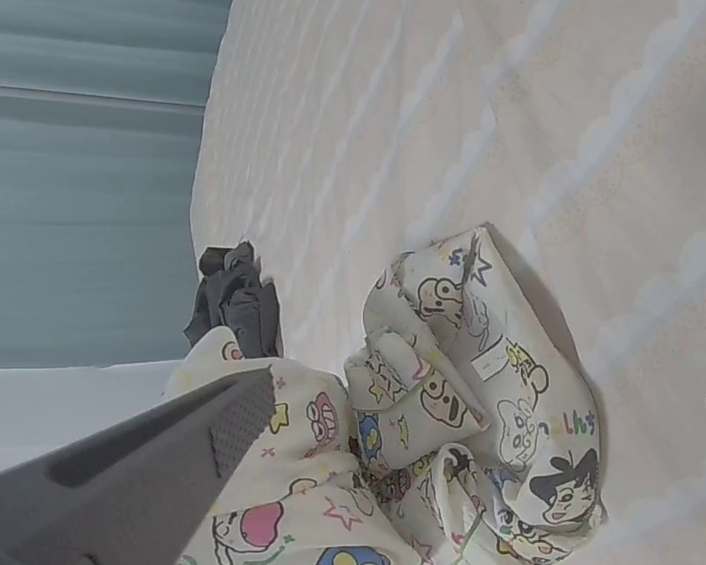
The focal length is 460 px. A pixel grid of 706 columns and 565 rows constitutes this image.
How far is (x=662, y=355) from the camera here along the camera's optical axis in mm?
181

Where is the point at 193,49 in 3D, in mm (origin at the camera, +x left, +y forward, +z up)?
(608, 1517, 781)

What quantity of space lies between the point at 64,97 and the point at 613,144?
182.8cm

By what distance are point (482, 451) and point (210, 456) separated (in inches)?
9.31

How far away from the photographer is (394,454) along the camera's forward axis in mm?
310

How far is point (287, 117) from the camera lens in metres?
0.64

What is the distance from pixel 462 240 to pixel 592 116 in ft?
0.38

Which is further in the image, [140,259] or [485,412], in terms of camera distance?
[140,259]

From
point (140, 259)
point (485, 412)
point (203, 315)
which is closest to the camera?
point (485, 412)

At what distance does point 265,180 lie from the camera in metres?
0.76

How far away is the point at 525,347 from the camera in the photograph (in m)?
0.24

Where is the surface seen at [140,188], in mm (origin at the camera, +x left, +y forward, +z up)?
(911, 1932, 353)

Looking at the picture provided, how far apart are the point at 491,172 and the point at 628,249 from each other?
106 millimetres

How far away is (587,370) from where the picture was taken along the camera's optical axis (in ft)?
0.72

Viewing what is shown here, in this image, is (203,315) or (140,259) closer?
(203,315)

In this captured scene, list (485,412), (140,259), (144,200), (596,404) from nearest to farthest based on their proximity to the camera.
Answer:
(596,404) < (485,412) < (144,200) < (140,259)

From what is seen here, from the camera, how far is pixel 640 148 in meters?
0.18

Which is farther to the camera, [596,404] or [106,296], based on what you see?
[106,296]

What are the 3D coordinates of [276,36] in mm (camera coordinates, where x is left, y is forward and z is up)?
(149, 723, 404)

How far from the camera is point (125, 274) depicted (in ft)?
7.53

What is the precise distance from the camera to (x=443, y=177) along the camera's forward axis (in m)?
0.32

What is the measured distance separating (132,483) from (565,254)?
215 mm

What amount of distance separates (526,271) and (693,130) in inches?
4.86
